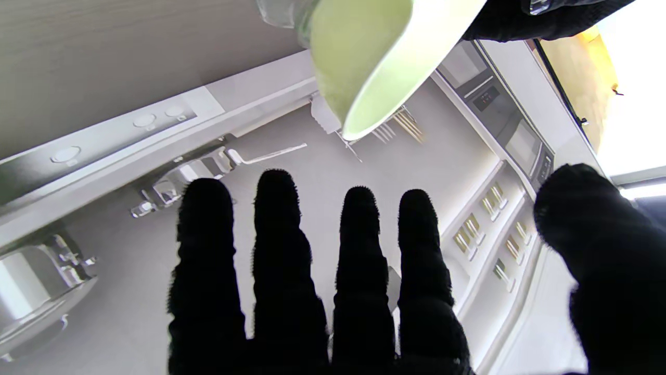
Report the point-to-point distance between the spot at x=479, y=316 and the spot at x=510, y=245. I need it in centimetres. 21.4 cm
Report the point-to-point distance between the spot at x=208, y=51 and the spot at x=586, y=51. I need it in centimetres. 351.9 cm
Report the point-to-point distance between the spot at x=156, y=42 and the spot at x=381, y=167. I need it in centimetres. 40.7 cm
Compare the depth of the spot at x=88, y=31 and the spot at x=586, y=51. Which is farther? the spot at x=586, y=51
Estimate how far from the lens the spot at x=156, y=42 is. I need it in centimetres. 31.1 cm
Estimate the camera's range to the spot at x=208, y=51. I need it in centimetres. 39.0 cm
